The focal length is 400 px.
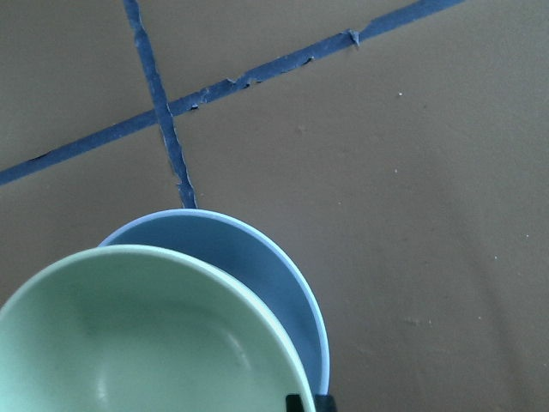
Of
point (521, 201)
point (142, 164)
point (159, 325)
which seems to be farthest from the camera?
point (142, 164)

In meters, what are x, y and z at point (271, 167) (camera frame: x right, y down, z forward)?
(-0.002, -0.022, 0.238)

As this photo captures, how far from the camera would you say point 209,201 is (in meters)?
0.245

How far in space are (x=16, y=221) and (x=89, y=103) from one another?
0.319 feet

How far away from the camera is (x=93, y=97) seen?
26.4 cm

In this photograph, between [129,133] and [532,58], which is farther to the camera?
[129,133]

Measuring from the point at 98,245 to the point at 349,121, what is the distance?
0.177 m

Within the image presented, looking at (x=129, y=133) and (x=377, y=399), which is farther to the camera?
(x=129, y=133)

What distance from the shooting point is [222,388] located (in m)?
0.184

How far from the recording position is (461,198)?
0.216 meters

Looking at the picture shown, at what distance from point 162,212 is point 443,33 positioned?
0.194 m

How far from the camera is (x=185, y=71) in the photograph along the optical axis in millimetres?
252

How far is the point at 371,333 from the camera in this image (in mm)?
223

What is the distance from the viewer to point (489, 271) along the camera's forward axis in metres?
0.212

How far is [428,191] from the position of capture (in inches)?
8.67

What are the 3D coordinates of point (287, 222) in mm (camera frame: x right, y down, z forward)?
(7, 11, 235)

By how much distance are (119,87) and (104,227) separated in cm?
9.2

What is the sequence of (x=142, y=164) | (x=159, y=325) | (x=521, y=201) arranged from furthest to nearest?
1. (x=142, y=164)
2. (x=521, y=201)
3. (x=159, y=325)

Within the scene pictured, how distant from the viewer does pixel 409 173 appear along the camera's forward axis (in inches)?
8.76

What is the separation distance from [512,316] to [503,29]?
0.155 meters

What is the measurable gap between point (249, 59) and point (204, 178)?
0.257 ft

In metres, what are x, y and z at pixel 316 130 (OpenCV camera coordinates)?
(0.024, -0.044, 0.234)
